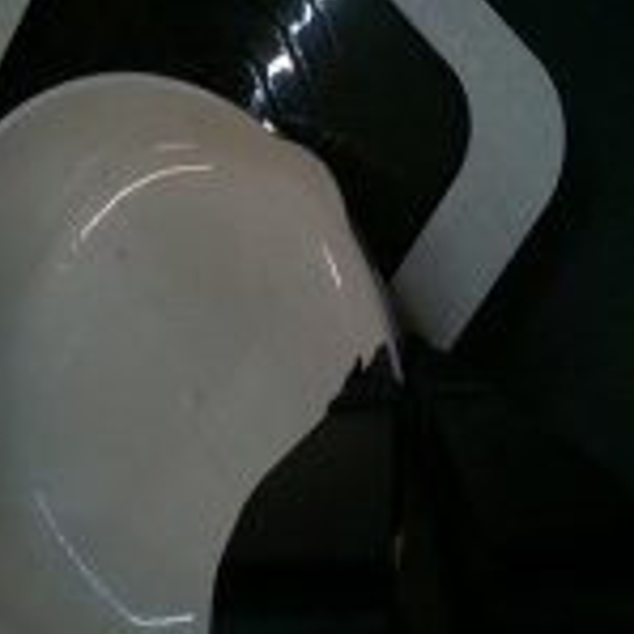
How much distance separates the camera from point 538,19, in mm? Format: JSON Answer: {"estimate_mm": 192}
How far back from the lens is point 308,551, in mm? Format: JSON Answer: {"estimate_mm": 76}
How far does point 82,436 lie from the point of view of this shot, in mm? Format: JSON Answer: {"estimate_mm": 172}
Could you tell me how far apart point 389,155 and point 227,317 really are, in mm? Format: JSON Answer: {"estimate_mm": 53}
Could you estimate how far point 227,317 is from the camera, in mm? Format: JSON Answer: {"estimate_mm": 162}
